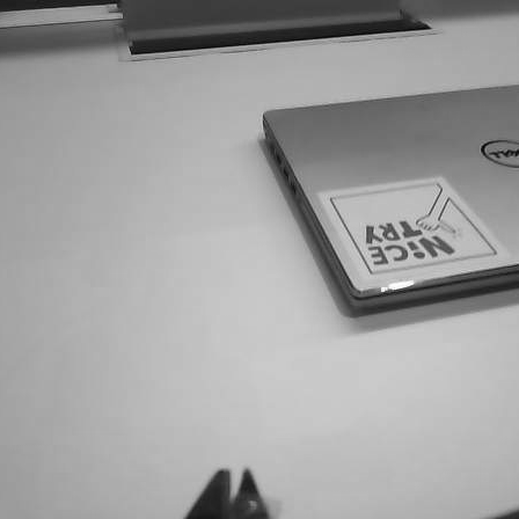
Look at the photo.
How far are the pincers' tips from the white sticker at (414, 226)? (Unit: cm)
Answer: I'd put it at 25.2 cm.
